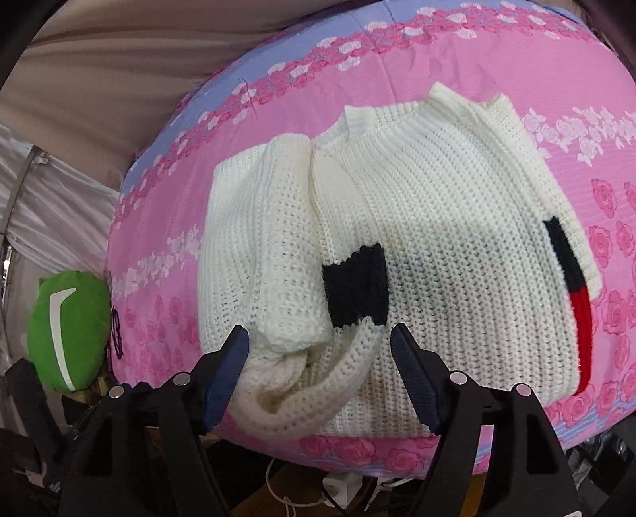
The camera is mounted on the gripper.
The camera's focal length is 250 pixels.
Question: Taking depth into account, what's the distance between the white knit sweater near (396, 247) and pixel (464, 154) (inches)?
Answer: Looks like 3.4 inches.

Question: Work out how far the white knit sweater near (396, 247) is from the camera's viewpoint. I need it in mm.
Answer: Its depth is about 150 millimeters.

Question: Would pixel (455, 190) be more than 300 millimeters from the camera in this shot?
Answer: no

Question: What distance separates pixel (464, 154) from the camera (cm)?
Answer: Pixel (464, 154) sits about 13.9 centimeters away.

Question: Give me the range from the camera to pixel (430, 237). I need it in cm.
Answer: Depth: 14.0 centimeters.

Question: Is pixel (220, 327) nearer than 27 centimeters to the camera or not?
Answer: yes

